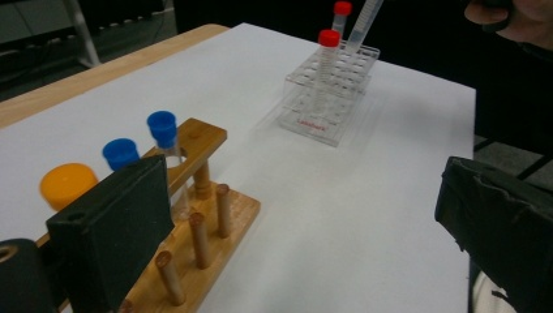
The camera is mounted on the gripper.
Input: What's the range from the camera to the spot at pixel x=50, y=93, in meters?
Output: About 0.421 meters.
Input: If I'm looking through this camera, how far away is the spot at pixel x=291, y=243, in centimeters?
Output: That's 25.0 centimeters.
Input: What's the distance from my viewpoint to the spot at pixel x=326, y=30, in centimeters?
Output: Approximately 29.2 centimeters.
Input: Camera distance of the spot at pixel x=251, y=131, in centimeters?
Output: About 36.4 centimeters from the camera.
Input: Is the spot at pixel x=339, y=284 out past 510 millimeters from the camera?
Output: no
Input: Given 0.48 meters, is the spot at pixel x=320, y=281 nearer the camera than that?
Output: yes
